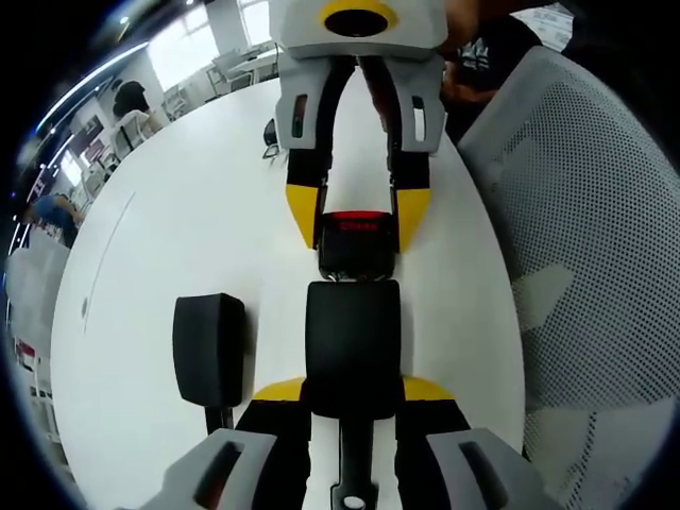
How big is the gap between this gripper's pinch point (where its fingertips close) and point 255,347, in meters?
0.071

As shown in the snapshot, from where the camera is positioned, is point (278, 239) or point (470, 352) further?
point (278, 239)

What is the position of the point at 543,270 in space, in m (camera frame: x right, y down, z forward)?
(0.158, 0.000, 0.133)

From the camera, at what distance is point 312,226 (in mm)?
145

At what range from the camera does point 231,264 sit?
0.546 ft

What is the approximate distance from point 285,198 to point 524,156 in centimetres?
23.3

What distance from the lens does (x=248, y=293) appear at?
6.05 inches

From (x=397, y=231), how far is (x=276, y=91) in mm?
463

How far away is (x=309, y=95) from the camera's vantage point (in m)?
0.098

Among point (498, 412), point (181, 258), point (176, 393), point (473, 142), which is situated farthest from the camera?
point (473, 142)

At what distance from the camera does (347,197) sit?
18.4 centimetres

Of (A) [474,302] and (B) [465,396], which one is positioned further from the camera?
(A) [474,302]

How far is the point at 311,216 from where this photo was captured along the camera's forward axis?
0.458ft

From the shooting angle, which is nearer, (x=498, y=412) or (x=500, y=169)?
(x=498, y=412)

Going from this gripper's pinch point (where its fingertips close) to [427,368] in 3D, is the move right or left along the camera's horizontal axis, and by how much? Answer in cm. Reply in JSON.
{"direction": "right", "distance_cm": 4.4}

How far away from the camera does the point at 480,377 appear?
0.375ft

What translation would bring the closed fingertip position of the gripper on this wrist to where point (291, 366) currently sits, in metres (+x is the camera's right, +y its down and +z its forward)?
(-0.041, 0.002, 0.014)

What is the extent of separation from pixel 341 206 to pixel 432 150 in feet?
0.295

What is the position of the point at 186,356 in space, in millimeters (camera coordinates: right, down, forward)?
(-105, 56, 108)

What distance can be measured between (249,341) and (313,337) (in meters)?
0.063

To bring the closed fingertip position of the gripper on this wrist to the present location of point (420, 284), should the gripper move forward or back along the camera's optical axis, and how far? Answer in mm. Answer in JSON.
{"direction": "forward", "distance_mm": 30}

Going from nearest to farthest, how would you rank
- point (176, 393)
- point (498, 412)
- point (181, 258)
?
1. point (498, 412)
2. point (176, 393)
3. point (181, 258)

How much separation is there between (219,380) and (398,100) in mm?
192

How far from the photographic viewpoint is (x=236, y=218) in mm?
188

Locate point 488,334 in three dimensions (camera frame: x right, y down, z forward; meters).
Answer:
(0.092, 0.043, 0.125)

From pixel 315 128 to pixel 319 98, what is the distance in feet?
0.062

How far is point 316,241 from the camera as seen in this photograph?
0.157m
